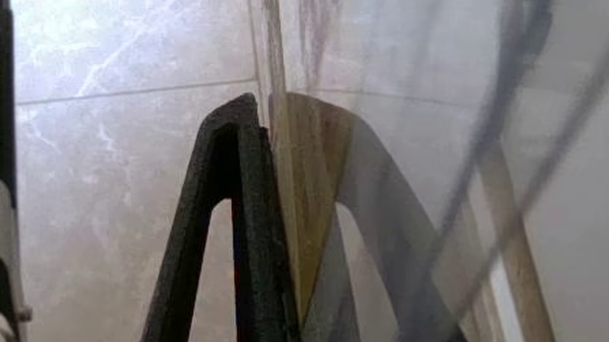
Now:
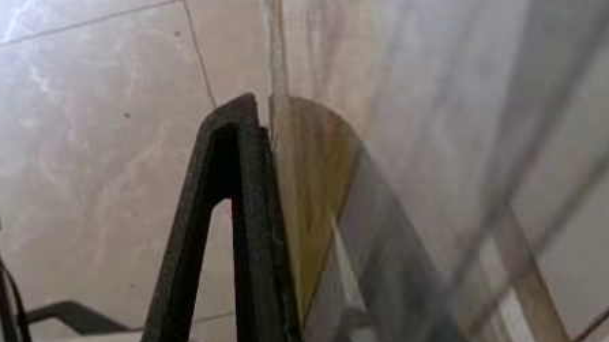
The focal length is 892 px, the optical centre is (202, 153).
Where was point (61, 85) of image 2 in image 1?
[126, 146]
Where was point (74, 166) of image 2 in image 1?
[125, 229]
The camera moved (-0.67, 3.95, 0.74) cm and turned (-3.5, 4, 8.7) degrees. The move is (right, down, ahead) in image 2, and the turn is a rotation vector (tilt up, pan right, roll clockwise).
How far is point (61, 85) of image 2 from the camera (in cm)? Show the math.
Match in image 1: (126, 146)
Lens distortion: small
Without the rotation = (126, 146) rotated by (3.5, -4, -8.7) degrees = (58, 108)
Parallax in y = 108 - 85 = 23 px
Pixels from centre = 108 - 153 = -45 px
Depth = (focal length * move down - pixels from centre * move ahead) / parallax = (892 * 3.95 - (-45) * 0.74) / 23 = (3523.4 - (-33.3)) / 23 = 3556.7 / 23 = 154.6 cm
